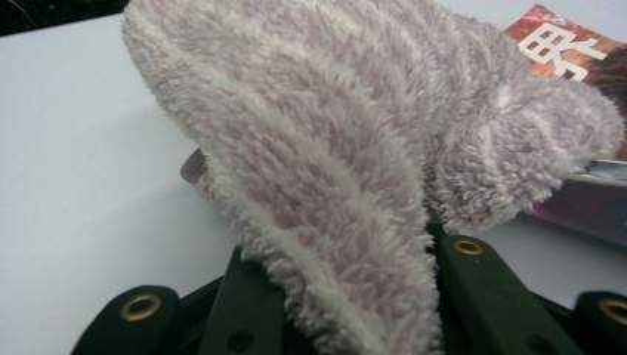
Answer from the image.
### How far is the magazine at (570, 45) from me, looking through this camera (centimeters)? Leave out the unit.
19

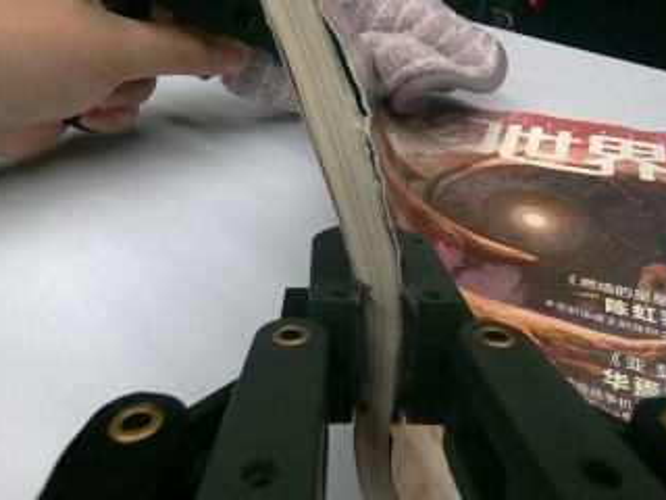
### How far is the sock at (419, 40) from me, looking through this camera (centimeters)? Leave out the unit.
25

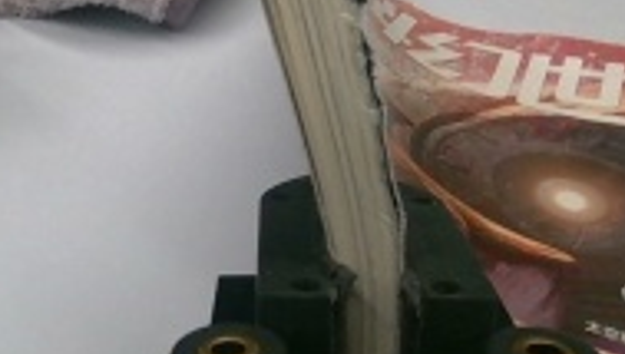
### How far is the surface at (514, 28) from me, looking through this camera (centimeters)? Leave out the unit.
32

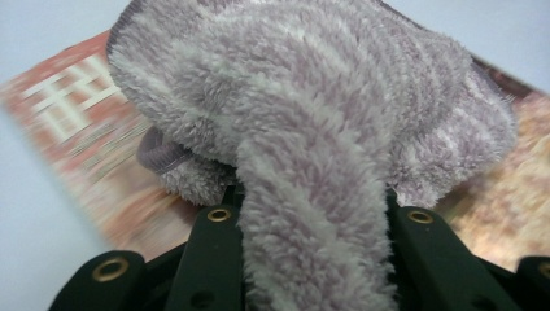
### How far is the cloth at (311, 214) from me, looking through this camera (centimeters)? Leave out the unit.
6

